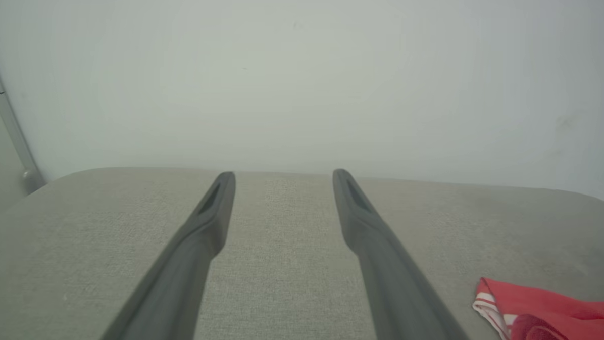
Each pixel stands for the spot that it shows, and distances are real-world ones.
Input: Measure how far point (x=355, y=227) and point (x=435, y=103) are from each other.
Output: 62.0 cm
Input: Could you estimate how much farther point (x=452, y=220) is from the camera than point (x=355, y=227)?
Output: 29.3 cm
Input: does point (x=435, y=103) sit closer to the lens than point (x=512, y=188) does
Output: no
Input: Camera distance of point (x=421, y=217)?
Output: 36.8 cm
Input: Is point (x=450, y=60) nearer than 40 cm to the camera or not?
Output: no
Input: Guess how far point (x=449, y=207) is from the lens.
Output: 40.4 cm
